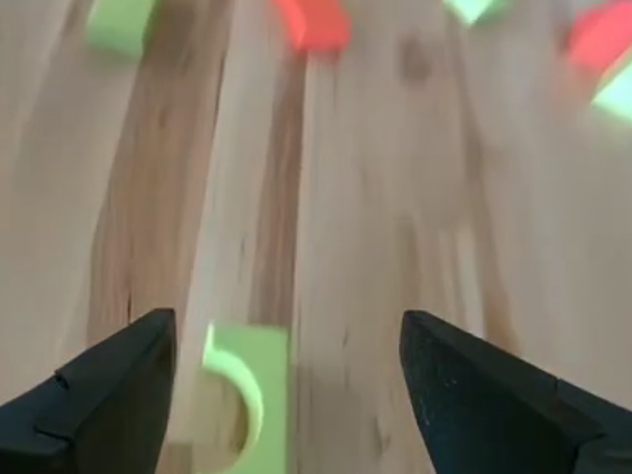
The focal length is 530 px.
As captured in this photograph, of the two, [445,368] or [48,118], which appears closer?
[445,368]

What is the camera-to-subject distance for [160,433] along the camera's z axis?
88mm

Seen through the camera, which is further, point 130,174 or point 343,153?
point 343,153

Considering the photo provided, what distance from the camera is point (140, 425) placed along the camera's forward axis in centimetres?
7.5

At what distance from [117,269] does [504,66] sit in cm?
25.8

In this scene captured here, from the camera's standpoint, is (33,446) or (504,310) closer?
(33,446)

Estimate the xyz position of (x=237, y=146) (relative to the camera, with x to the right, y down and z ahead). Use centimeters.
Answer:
(-3.9, -4.4, 25.5)

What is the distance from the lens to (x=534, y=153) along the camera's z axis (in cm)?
30.7

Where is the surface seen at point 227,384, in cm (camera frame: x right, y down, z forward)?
(-3.4, 5.7, 20.1)

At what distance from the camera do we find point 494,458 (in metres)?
0.079

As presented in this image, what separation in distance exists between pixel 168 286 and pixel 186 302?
0.010 m

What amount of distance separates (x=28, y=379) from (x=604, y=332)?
251mm

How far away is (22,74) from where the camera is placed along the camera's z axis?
241 millimetres

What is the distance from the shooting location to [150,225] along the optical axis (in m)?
0.223

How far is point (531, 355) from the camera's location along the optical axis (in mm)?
245

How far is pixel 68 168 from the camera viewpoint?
225 millimetres

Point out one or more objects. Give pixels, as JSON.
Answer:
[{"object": "curved notch", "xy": [243, 438]}]

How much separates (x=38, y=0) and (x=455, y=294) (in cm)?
25.8
